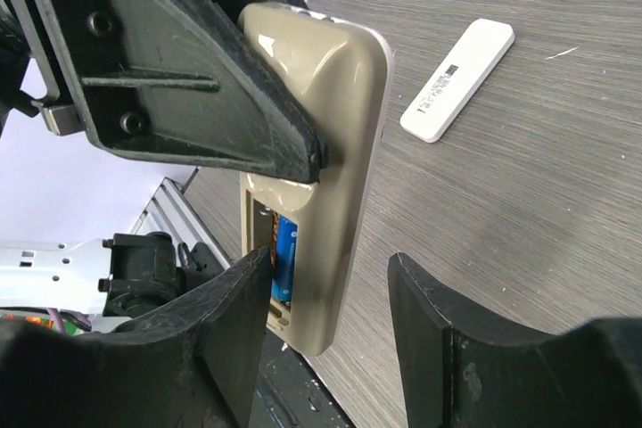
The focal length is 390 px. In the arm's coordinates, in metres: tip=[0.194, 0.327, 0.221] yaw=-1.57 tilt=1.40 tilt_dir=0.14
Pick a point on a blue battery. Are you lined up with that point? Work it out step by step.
Blue battery: pixel (288, 227)
Spot straight below the gripper: (328, 258)
Gap right in the picture ≈ 0.005 m (measured in the arm's xy plane; from this camera angle, the point appears left of the landing spot)
Gap up in the picture ≈ 0.001 m
Picture right, in the arm's axes = (cos(yaw), sin(yaw)) = (cos(-1.57), sin(-1.57)) = (0.001, -1.000)
Picture up, in the arm's axes = (-sin(yaw), cos(yaw)) = (1.000, 0.001)
Move = gap right · picture right + gap up · picture up = 0.005 · (0.001, -1.000) + 0.001 · (1.000, 0.001) = (0.001, -0.005) m
Target = tip + move = (0.194, 0.327) + (0.001, -0.005) = (0.195, 0.322) m
Length of the move = √(0.001² + (-0.005)²) = 0.005 m
Lined up (within 0.02 m)? 0.005 < 0.02, so yes
